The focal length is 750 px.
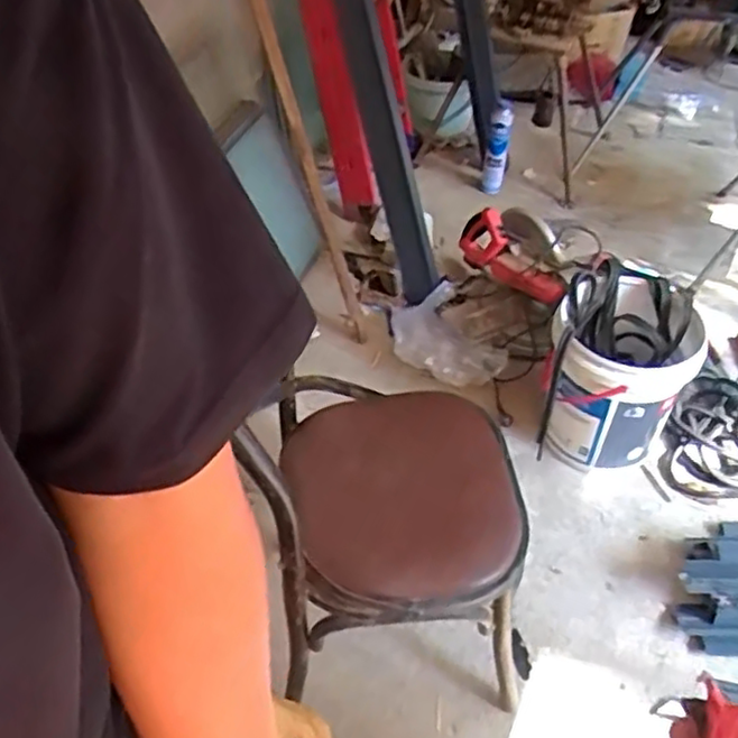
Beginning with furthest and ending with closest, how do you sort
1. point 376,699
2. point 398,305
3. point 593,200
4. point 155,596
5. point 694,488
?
point 593,200 > point 398,305 > point 694,488 > point 376,699 > point 155,596

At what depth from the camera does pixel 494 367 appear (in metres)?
1.927

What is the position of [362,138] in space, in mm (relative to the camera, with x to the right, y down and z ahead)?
(-18, -665, 2157)

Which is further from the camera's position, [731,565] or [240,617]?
[731,565]

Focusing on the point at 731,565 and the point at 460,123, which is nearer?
the point at 731,565

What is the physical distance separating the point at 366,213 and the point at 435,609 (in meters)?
1.596

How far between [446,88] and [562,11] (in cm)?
45.5

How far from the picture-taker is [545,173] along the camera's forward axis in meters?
2.692

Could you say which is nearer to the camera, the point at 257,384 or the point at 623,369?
the point at 257,384

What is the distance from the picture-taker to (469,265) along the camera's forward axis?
228.8 cm

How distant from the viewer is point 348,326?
2.137 m

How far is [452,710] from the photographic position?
4.594 ft

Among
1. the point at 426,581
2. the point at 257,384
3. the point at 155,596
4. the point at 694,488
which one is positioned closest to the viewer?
the point at 257,384

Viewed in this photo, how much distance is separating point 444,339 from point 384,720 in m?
0.952

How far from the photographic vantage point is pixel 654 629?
1491 mm

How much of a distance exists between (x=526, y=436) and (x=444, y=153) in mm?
1398

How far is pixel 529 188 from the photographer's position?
2724 mm

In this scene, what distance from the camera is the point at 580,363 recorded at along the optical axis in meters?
1.575

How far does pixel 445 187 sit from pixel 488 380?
1027mm

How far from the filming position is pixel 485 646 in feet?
5.051

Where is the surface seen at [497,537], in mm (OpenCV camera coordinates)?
(192, 252, 1115)

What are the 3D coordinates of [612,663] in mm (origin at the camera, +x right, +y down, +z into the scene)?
(477, 576, 1462)

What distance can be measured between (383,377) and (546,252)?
53.4 cm
